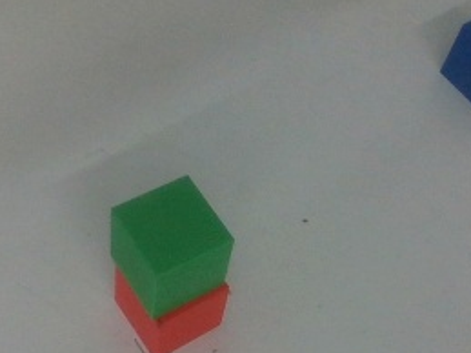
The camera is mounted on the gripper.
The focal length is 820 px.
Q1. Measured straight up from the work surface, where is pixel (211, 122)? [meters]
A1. 0.000 meters.

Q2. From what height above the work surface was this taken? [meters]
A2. 0.472 meters.

